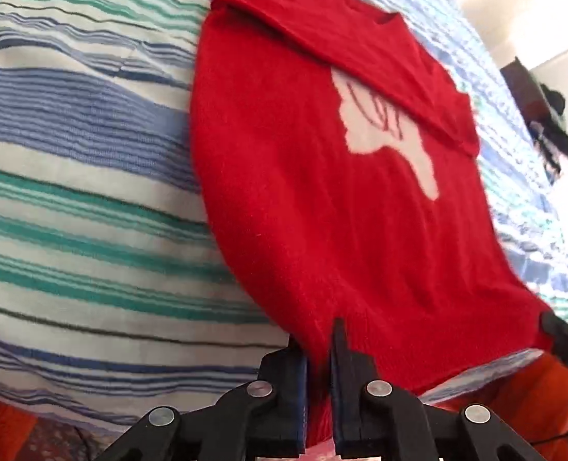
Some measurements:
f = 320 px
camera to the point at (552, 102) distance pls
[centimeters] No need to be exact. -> 143 cm
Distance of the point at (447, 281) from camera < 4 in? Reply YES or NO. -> NO
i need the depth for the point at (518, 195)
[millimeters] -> 460 mm
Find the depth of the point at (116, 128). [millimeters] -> 151 mm
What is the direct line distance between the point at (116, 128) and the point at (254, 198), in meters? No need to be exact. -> 0.09 m
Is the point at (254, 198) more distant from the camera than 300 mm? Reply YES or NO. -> NO
